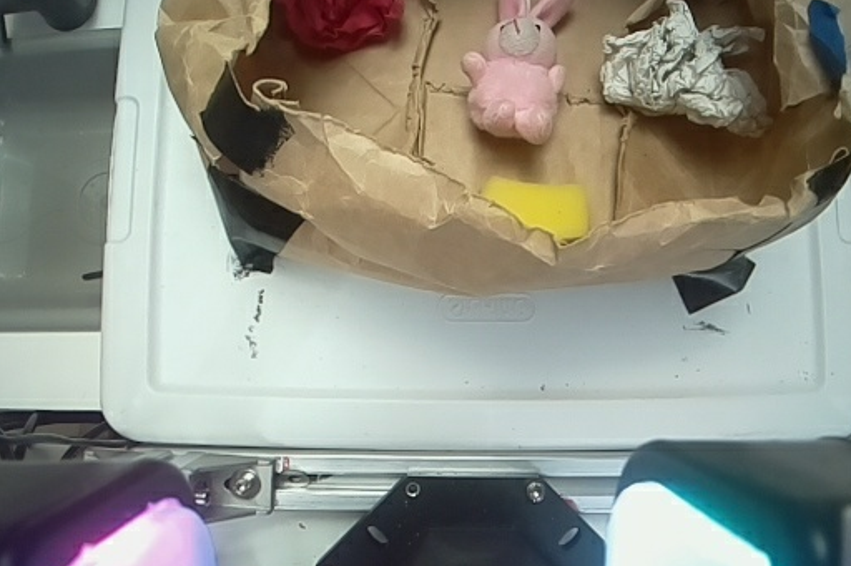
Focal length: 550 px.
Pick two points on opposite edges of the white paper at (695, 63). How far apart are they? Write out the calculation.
Real size ≈ 7.8 cm
Opposite edges: (603, 43), (751, 76)
Size in pixels = √((751 − 603)² + (76 − 43)²) = 152 px
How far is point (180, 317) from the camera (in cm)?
29.1
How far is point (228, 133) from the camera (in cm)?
18.7
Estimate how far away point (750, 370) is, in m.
0.277
